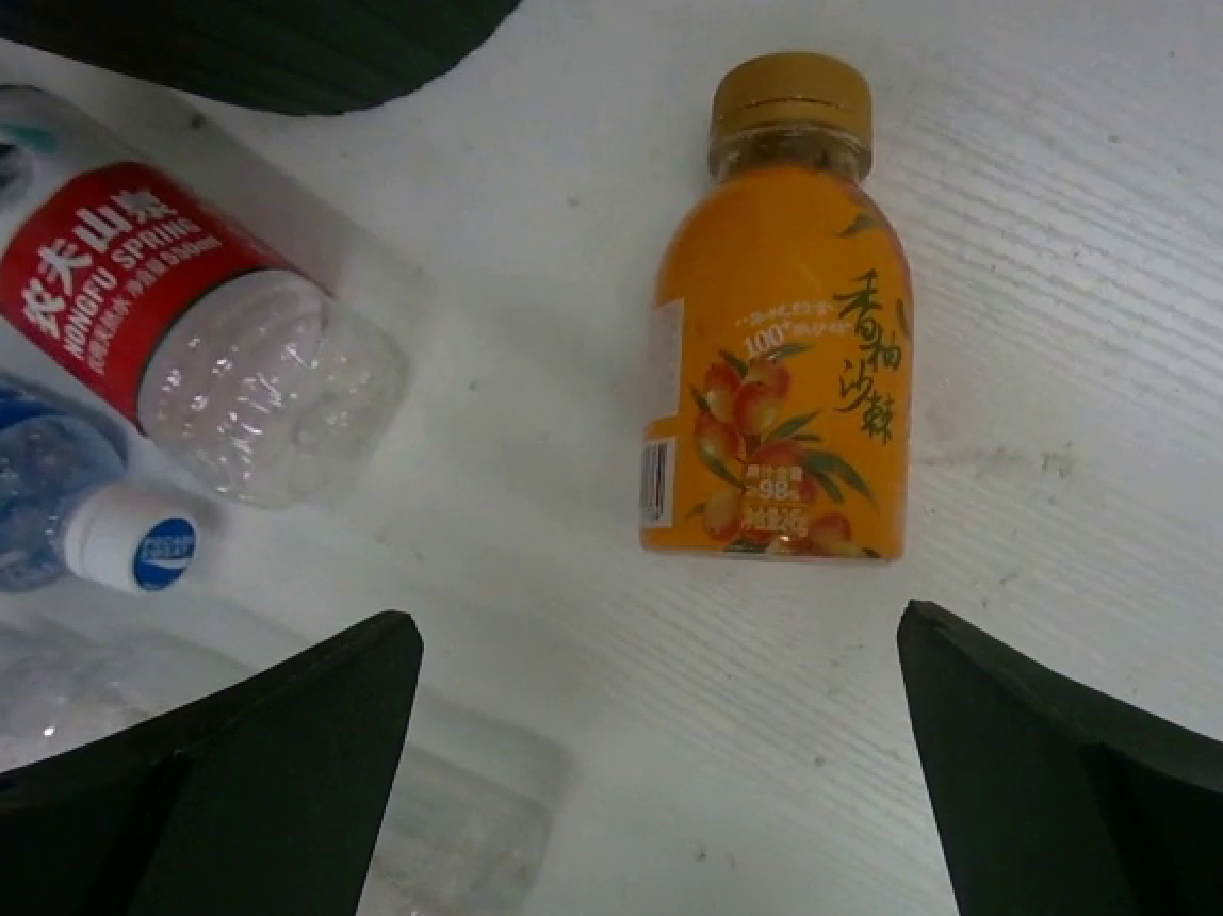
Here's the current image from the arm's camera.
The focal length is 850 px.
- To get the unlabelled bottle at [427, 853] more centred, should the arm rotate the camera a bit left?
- Yes
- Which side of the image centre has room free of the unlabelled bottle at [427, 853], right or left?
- Right
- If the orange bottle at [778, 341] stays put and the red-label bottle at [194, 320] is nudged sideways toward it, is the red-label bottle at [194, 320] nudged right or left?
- Right
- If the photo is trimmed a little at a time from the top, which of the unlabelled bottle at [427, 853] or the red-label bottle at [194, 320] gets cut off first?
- The red-label bottle
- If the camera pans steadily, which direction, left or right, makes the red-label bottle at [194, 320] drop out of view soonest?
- Right
